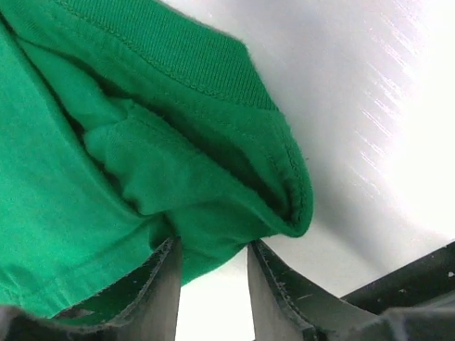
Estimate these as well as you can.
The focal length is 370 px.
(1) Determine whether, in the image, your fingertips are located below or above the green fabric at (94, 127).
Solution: Below.
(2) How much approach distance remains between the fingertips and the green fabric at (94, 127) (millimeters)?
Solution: 23 millimeters.
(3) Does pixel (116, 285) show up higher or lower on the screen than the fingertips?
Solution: Lower.
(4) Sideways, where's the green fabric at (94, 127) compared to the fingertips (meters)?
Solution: Left 0.043 meters.
